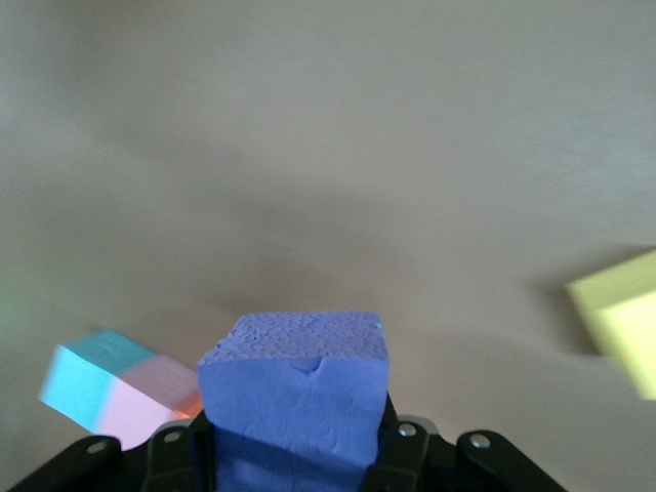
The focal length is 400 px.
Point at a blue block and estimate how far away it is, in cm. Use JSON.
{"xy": [294, 381], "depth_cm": 11.3}
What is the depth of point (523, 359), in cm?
29.5
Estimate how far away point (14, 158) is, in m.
0.397
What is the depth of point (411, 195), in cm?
29.7
